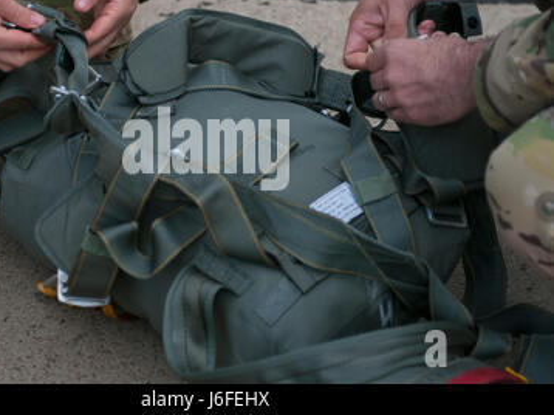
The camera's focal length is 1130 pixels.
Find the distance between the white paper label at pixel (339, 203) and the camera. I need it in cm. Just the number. 109.7
